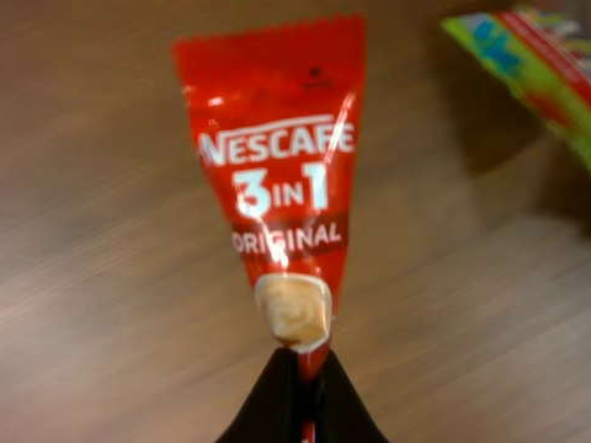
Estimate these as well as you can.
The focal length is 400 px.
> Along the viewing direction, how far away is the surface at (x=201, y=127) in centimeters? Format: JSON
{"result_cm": 7}
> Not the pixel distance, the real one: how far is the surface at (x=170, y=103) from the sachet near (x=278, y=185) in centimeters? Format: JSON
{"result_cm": 17}
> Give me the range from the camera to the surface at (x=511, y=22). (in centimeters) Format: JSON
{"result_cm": 21}
